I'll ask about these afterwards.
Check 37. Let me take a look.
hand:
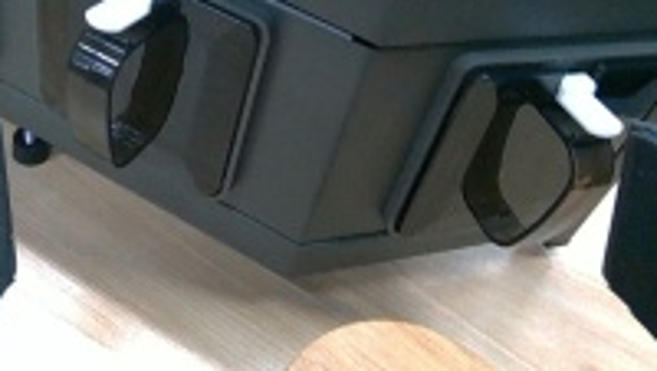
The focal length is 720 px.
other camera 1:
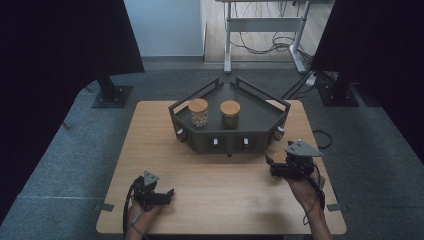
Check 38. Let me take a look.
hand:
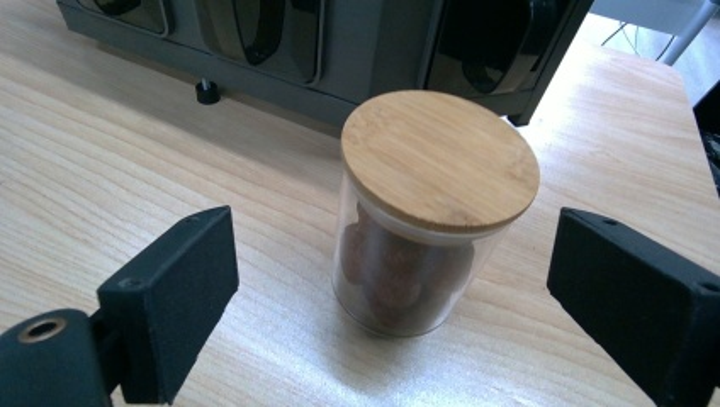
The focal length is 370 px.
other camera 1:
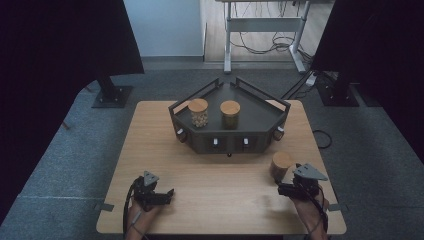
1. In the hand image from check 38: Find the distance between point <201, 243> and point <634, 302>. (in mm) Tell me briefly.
The estimated distance from point <634, 302> to point <201, 243> is 88 mm.
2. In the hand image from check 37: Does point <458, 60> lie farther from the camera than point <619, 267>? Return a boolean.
True
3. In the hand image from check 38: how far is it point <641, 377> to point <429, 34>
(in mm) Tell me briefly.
The segment joining point <641, 377> and point <429, 34> has a length of 171 mm.
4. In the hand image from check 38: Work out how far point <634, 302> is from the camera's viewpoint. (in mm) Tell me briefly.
The distance between the lens and point <634, 302> is 71 mm.
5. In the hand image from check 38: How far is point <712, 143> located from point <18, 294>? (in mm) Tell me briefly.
The 3D distance between point <712, 143> and point <18, 294> comes to 1757 mm.
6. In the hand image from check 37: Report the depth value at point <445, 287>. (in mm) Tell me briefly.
Point <445, 287> has a depth from the camera of 312 mm.
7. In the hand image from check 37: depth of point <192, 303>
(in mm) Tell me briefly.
Point <192, 303> lies at roughly 276 mm from the camera.
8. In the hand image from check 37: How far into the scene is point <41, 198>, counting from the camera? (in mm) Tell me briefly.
Point <41, 198> lies at roughly 286 mm from the camera.
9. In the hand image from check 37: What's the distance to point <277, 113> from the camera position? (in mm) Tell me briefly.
The range from the camera to point <277, 113> is 219 mm.
